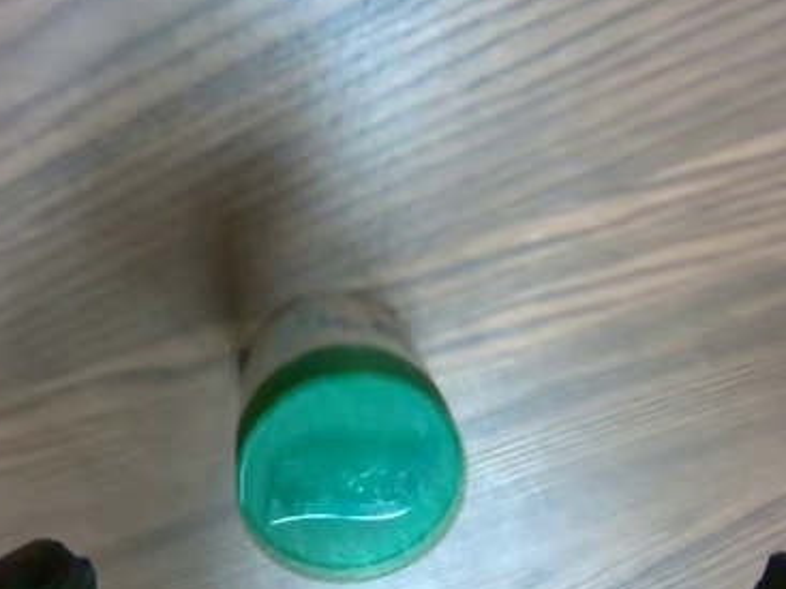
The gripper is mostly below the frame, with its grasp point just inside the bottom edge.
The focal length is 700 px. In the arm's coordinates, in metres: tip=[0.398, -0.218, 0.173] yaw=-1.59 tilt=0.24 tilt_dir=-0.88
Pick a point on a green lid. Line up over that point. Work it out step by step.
Green lid: at (352, 452)
Going straight down, the gripper lands at: (342, 349)
Gap right in the image: about 0.002 m
Gap up in the image: about -0.027 m
Image right, in the arm's axes = (cos(yaw), sin(yaw)) = (cos(-1.59), sin(-1.59)) = (-0.019, -1.000)
Image up, in the arm's axes = (-sin(yaw), cos(yaw)) = (1.000, -0.019)
Move = gap right * image right + gap up * image up = 0.002 * (-0.019, -1.000) + (-0.027) * (1.000, -0.019) = (-0.027, -0.001) m
Goal = tip + move = (0.398, -0.218) + (-0.027, -0.001) = (0.371, -0.219) m
Length of the move = sqrt((-0.027)^2 + (-0.001)^2) = 0.027 m
Lined up before moving (within 0.02 m)? 0.027 >= 0.02, so no
